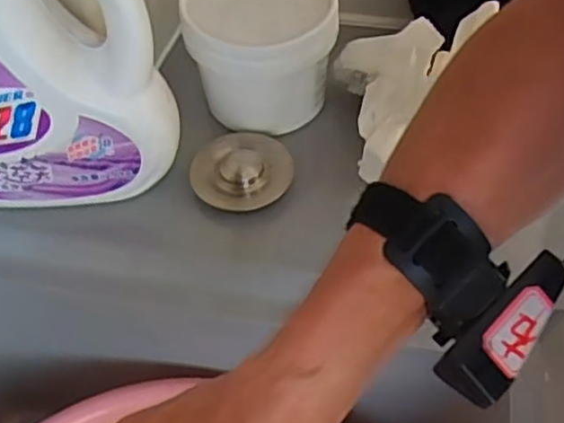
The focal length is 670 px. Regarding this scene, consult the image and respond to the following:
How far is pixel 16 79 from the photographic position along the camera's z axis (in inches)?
18.03

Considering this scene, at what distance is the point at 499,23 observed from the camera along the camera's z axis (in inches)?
11.41

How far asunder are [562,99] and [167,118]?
12.86 inches

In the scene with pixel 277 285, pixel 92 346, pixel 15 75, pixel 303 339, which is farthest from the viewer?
pixel 92 346

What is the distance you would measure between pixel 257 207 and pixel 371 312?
0.286 meters

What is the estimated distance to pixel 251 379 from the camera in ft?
0.869

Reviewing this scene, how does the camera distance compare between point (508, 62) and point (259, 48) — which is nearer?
point (508, 62)

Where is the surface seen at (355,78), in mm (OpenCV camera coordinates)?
(62, -111, 570)

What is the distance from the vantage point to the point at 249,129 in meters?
0.602

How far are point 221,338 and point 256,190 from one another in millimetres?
122

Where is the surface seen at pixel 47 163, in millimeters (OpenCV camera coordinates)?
(-175, -35, 515)

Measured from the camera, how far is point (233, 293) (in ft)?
1.680

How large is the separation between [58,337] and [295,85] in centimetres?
28.9

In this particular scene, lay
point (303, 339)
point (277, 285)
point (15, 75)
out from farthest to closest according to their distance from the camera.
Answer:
point (277, 285), point (15, 75), point (303, 339)

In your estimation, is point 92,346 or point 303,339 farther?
point 92,346

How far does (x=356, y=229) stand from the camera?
0.286 metres

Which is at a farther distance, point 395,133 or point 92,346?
point 92,346

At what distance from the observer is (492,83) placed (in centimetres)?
27.2

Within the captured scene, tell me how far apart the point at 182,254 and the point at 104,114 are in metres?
0.121

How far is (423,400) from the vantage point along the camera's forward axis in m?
0.553

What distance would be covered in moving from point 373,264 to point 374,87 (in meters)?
0.278

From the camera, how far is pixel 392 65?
20.33 inches

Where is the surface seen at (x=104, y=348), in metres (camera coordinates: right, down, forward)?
(-0.150, 0.117, 0.573)
